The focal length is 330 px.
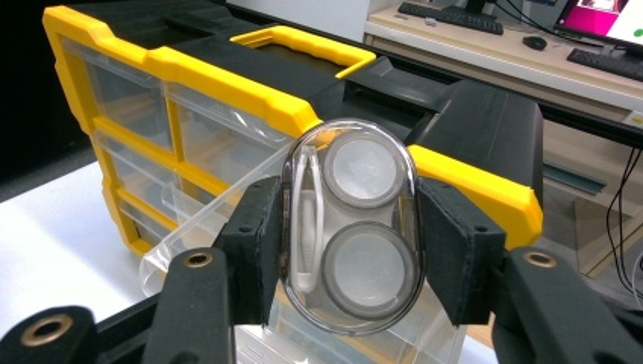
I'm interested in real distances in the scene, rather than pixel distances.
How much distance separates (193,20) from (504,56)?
3.787ft

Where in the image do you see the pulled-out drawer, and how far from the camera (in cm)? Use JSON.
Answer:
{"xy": [203, 228], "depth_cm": 14.9}

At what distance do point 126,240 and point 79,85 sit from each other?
21.6 centimetres

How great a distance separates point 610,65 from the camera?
110.3 cm

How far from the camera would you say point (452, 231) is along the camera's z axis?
7.7 centimetres

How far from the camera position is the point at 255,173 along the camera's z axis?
175 millimetres

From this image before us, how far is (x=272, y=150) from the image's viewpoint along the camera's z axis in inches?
8.75

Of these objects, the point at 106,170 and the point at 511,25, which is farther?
the point at 511,25

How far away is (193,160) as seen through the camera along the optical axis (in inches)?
11.27

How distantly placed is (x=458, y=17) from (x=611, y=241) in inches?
42.65

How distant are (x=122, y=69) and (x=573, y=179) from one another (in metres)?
1.469

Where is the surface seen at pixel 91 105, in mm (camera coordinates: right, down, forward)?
(-228, -76, 326)

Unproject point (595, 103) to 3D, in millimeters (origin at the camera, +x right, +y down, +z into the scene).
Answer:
(885, -251, 1055)

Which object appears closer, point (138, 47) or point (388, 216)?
point (388, 216)

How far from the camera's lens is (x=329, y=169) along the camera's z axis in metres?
0.104

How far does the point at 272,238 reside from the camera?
0.084 metres

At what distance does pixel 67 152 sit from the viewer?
137.2 cm
